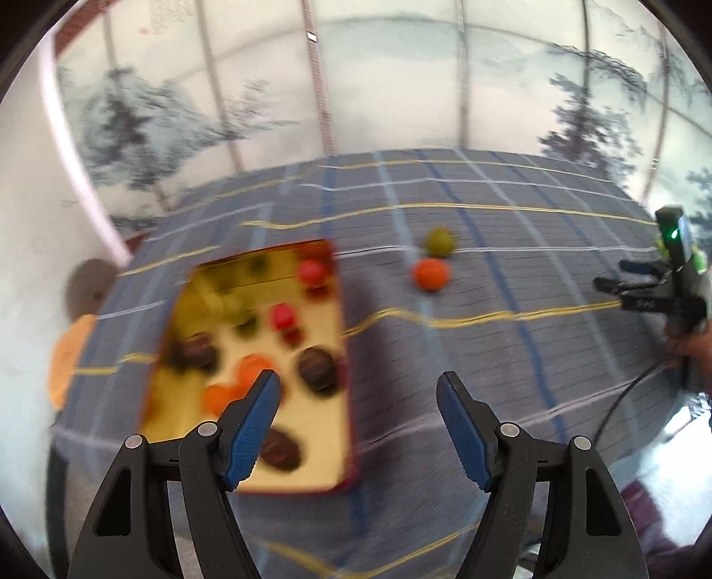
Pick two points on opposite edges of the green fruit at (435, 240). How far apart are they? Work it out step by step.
Actual size ≈ 3.7 cm
Endpoints: (426, 234), (453, 252)
Size in the image = √((453 − 426)² + (252 − 234)²) = 32 px
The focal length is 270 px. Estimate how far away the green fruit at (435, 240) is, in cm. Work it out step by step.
Distance from the camera = focal length × actual size / size in the image = 270 × 3.7 / 32 = 31.2 cm
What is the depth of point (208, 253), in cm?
38.5
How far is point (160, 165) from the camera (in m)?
0.961
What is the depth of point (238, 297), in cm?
26.5
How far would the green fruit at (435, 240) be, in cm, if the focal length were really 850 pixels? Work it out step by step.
Distance from the camera = focal length × actual size / size in the image = 850 × 3.7 / 32 = 98.3 cm
